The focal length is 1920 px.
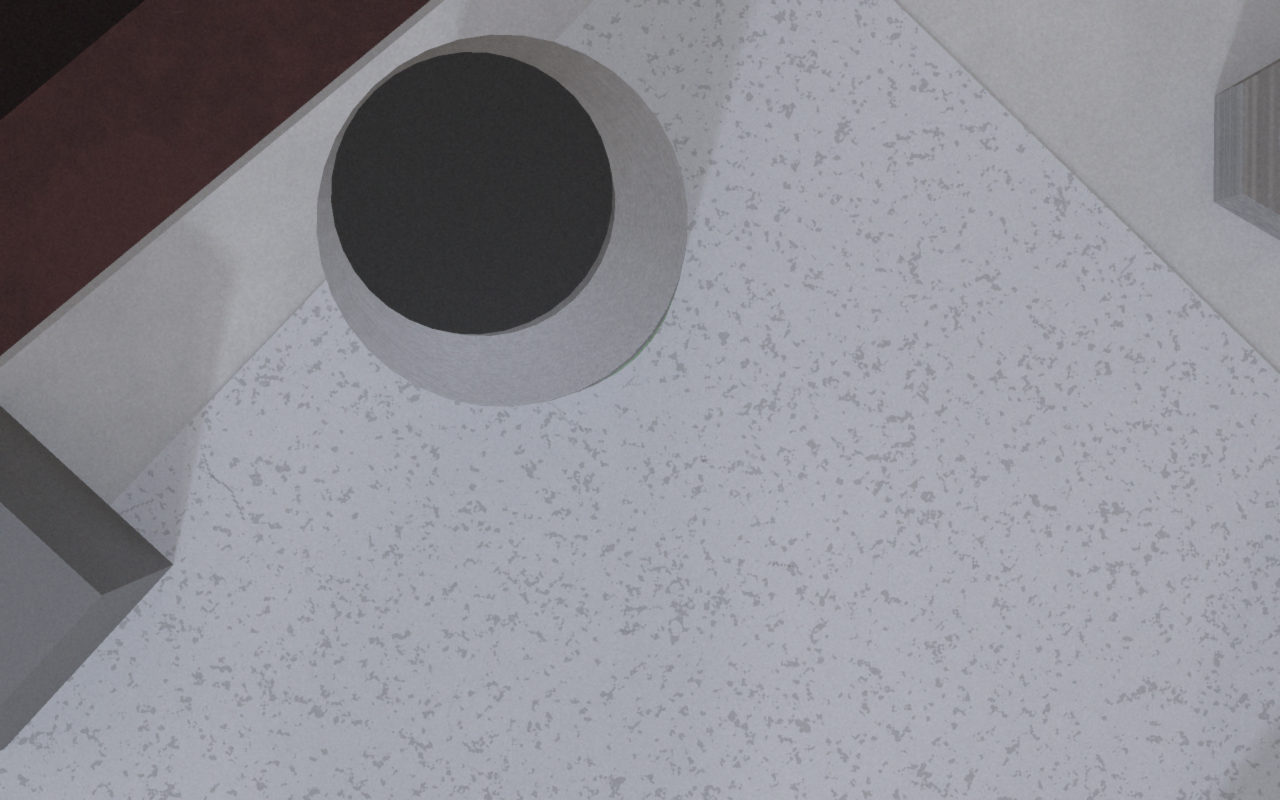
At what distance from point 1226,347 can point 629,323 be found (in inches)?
5.64

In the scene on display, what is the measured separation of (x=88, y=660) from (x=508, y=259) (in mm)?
170

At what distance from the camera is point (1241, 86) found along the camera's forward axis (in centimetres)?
32.1

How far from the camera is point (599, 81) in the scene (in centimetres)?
23.8

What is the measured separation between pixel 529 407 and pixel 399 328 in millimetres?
108

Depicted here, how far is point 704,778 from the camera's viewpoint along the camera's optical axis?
0.34 m

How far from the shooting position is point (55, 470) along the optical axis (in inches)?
13.05

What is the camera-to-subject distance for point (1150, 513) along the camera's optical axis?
338 millimetres

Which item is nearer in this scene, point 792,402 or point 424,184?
point 424,184

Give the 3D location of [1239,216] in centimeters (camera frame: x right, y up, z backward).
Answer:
(10.5, 3.2, -33.6)

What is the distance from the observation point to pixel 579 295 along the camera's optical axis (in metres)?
0.22

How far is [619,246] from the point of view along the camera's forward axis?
22.6 cm

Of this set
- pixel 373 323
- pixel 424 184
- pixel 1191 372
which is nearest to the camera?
pixel 424 184

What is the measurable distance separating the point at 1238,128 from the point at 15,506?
0.683 ft

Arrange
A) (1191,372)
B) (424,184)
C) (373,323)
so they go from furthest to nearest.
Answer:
(1191,372) > (373,323) > (424,184)

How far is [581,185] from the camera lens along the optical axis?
0.20 m

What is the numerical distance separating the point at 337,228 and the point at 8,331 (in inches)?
40.00

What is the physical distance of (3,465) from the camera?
1.022 ft

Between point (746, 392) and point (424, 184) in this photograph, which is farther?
point (746, 392)

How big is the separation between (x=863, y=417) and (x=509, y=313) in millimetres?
144

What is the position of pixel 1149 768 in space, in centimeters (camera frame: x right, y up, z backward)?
(9.0, -6.5, -33.9)

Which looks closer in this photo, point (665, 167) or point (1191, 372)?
point (665, 167)

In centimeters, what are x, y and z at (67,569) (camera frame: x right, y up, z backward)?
(-8.8, -2.6, -29.5)
